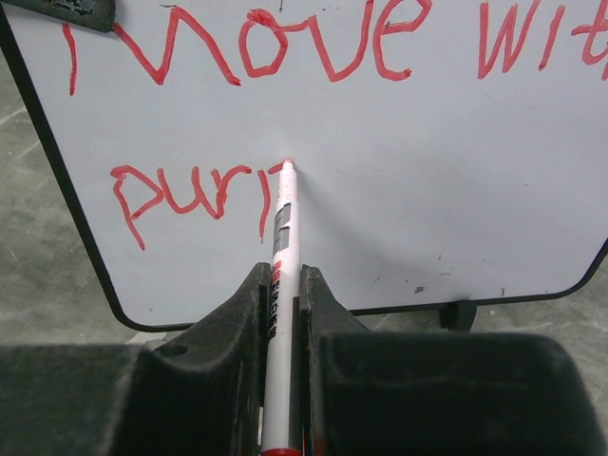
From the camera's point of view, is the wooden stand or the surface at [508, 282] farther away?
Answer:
Not in view.
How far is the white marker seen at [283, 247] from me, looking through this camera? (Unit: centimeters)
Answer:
14.9
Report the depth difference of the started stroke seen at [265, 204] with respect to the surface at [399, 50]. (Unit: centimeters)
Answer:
4.3
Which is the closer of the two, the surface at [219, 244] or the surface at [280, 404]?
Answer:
surface at [280, 404]
